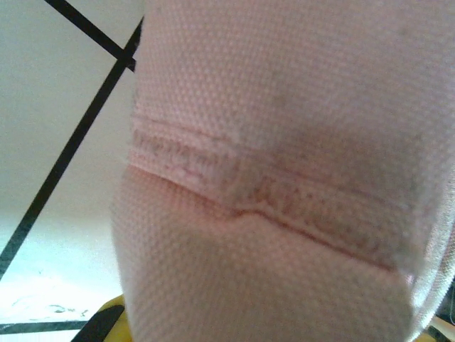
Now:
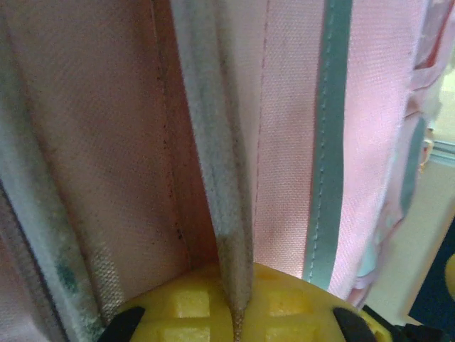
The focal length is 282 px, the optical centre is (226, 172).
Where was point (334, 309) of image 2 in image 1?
on the gripper
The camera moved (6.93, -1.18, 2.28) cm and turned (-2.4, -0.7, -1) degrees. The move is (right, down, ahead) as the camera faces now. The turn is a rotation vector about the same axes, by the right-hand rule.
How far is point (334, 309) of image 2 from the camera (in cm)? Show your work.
Same point in image 1: it moves with the camera, so can't triangulate
Depth: about 6.2 cm
